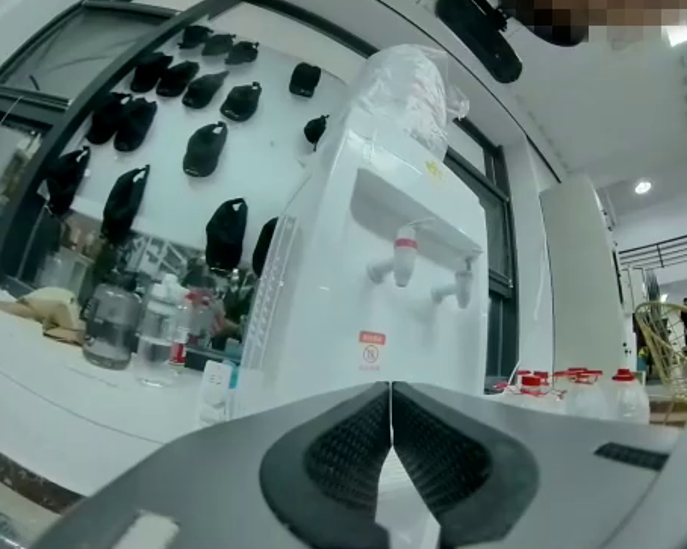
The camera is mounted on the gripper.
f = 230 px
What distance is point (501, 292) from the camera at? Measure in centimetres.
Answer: 133.4
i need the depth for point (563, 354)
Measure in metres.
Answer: 0.959
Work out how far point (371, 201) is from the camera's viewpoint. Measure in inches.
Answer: 10.2
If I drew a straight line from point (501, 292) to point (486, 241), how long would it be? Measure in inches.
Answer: 51.9
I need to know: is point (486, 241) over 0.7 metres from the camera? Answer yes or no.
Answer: No.
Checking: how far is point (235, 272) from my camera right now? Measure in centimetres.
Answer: 80.9
